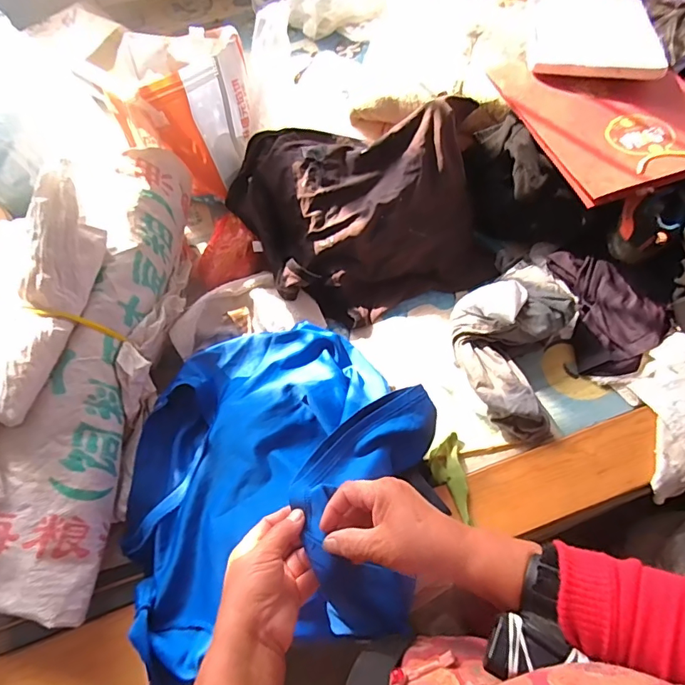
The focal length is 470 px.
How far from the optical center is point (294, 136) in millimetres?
873

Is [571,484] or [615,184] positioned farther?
[615,184]

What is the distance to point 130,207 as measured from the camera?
0.721 metres

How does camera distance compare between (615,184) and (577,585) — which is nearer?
(577,585)

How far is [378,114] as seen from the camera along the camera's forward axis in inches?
37.76

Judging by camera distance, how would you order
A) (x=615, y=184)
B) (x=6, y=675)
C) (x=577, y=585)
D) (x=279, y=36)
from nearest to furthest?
(x=577, y=585), (x=6, y=675), (x=615, y=184), (x=279, y=36)

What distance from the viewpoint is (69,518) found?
0.555 meters

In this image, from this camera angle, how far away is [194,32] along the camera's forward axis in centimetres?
86.9

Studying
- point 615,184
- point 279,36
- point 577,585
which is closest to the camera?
point 577,585

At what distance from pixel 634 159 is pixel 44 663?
1.072m

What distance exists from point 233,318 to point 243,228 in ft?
0.595

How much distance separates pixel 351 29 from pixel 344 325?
921mm

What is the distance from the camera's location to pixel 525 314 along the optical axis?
74.2cm

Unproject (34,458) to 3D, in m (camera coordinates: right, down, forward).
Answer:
(-0.364, 0.137, 0.558)

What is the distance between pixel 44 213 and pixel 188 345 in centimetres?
26.3

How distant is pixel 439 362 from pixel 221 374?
0.346 m

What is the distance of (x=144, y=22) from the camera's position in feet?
4.787

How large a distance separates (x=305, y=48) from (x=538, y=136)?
2.690ft

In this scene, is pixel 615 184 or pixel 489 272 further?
pixel 489 272

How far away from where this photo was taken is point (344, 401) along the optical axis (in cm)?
64.0

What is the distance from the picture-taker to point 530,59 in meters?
0.894

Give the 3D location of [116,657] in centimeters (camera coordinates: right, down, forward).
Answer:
(-27.5, 38.2, 57.3)

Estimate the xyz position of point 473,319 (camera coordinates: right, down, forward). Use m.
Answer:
(0.200, -0.036, 0.721)
